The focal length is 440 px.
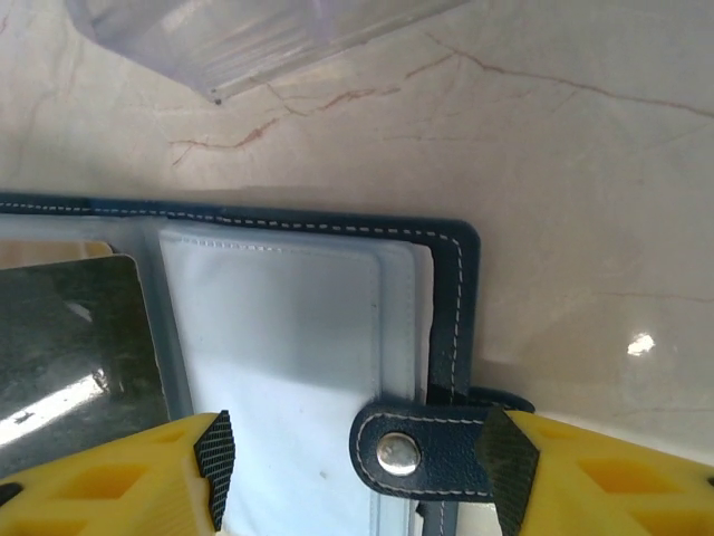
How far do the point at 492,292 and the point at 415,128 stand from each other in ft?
0.124

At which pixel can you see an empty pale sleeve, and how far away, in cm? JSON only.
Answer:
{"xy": [291, 336], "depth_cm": 10.1}

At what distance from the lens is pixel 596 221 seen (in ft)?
0.273

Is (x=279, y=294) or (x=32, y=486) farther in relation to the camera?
(x=279, y=294)

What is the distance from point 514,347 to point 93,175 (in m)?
0.116

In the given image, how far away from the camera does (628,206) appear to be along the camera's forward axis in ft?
0.264

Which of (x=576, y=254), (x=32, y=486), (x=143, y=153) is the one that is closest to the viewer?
(x=32, y=486)

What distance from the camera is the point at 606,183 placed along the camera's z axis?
0.264ft

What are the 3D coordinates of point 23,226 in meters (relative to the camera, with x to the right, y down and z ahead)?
(-0.093, -0.012, 0.123)

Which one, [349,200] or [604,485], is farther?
[349,200]

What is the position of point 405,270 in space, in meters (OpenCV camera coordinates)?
(0.011, 0.000, 0.088)

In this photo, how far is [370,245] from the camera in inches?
3.52

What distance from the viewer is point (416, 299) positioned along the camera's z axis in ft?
0.294

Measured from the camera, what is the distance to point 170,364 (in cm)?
11.6

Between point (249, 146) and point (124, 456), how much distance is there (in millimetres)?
67

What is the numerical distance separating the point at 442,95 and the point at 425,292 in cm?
3.9

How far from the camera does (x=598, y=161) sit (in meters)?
0.080

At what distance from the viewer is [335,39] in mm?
86
